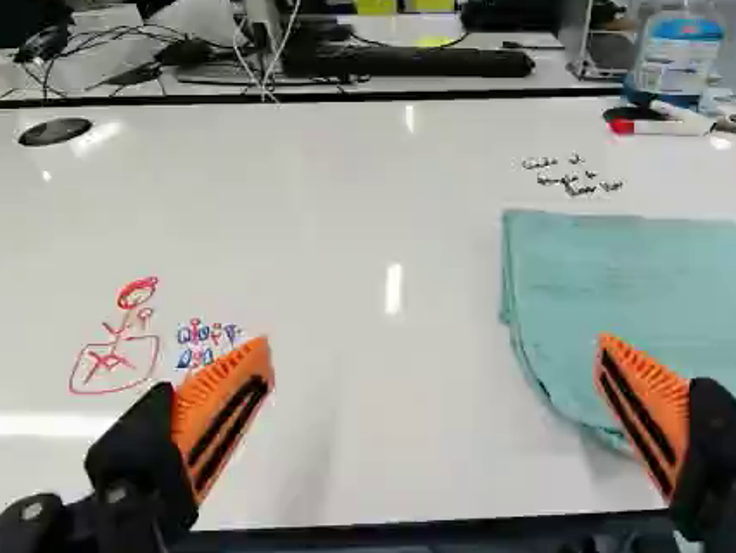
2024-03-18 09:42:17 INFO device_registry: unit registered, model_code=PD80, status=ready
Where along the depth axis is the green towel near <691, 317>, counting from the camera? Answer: 27.4 centimetres
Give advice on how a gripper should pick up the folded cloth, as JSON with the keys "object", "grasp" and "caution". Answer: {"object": "folded cloth", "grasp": "pinch a folded edge between the fingers and lift slowly", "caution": "avoid dragging it across the drawings and writing on the table"}
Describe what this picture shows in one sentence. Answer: Two orange and black gripper fingers are held over a glossy white table with marker drawings, some handwriting and a folded teal cloth, with cables and other items in the background.
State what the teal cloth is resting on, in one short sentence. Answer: The teal cloth is resting on the white tabletop.
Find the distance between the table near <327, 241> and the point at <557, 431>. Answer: 25.0 centimetres
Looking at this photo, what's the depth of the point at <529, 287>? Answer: 31.2 centimetres
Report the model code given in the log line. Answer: PD80
